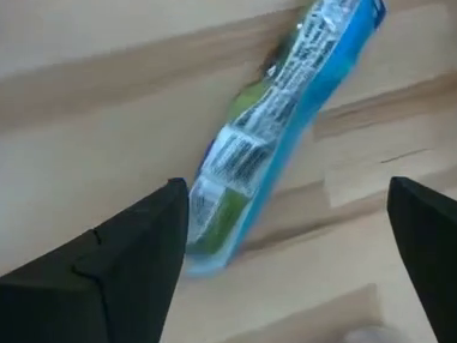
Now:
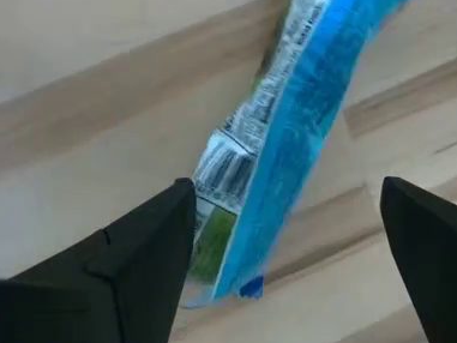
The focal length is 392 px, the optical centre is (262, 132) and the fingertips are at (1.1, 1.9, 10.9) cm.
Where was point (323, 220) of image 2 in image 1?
[286, 206]
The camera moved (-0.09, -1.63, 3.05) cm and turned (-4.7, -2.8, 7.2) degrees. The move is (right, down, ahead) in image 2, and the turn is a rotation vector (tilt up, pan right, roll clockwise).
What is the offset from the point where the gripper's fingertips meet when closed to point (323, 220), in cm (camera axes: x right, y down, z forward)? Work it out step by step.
Match in image 1: (286, 206)
Lens distortion: small
Corrected for the turn = (286, 206) rotated by (4.7, 2.8, -7.2) degrees = (312, 169)
Disparity in y = 169 - 220 = -51 px
Pixels from centre = 169 - 132 = 37 px
Depth = (focal length * move down - pixels from centre * move ahead) / disparity = (392 * (-1.63) - 37 * 3.05) / (-51) = (-638.96 - 112.85) / (-51) = -751.81 / (-51) = 14.7 cm
Right of the camera = (x - centre x) * depth / focal length = (323 - 262) * 14.7 / 392 = 2.3 cm
Down from the camera = (y - centre y) * depth / focal length = (220 - 132) * 14.7 / 392 = 3.3 cm
Offset = (right, down, depth) - fingertips = (2.3, 3.3, 14.7) - (1.1, 1.9, 10.9) = (1.2, 1.4, 3.8) cm
Would the fingertips close on that exact spot? no
